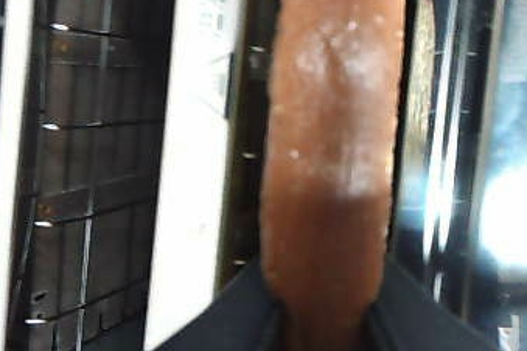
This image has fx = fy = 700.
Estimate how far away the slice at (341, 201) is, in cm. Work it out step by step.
Physical size ~ 1.7 cm
Endpoints: (262, 195), (390, 205)
Size in pixels = sqrt((390 - 262)**2 + (205 - 195)**2) = 128 px
Distance from the camera = focal length * physical size / size in pixels = 700 * 1.7 / 128 = 9.3 cm
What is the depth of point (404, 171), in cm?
13.9
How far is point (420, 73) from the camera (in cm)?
13.9
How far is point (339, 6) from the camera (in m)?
0.09
